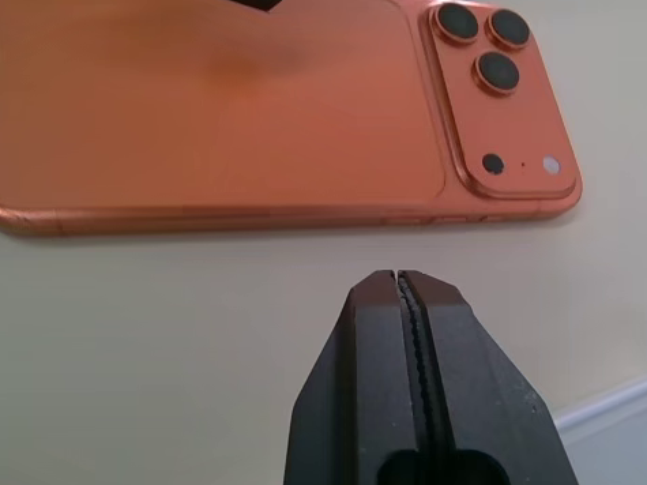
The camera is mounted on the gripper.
> How far away from the viewer does the point at (x=608, y=412) sit in centimetres? Just the number.
14
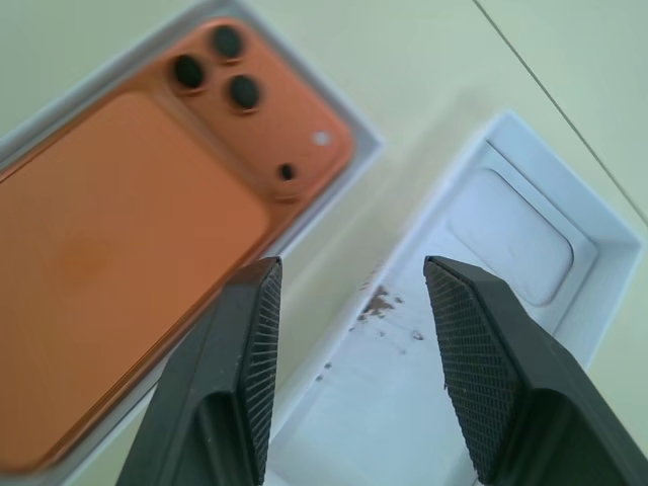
> How far away from the viewer does the point at (x=229, y=144) sit in centimetres? Just the number.
15
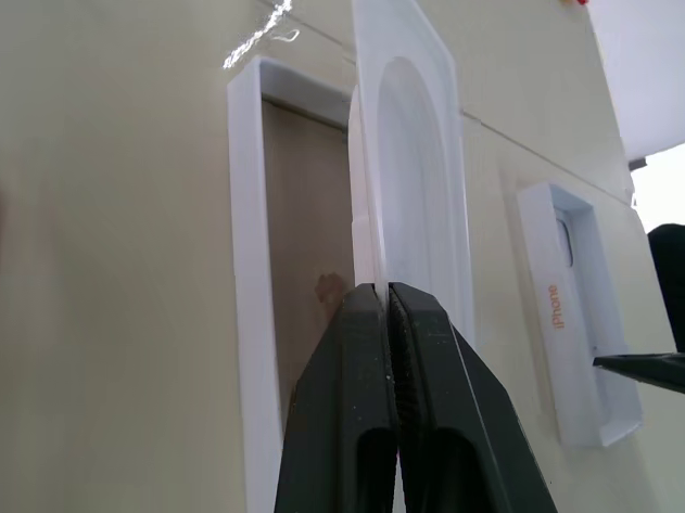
> How far away from the viewer does the point at (x=279, y=22) sit in centimetres? Just the number.
19
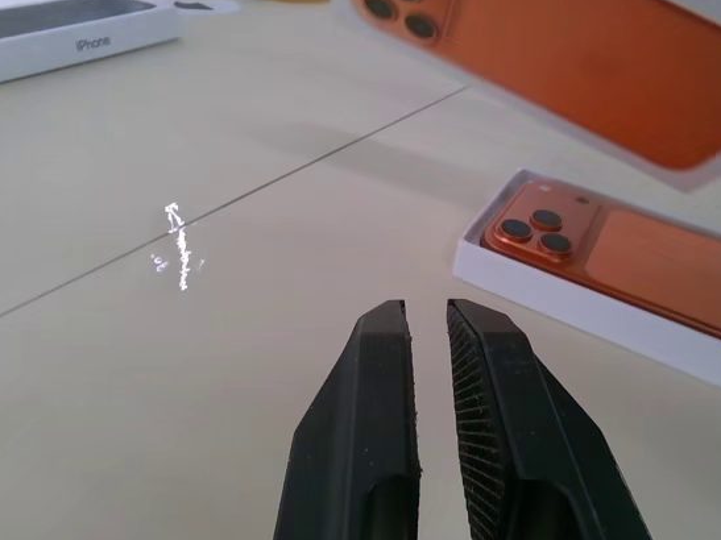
> How far away from the viewer does the point at (x=173, y=233) sit in centimetres? Just the number.
26
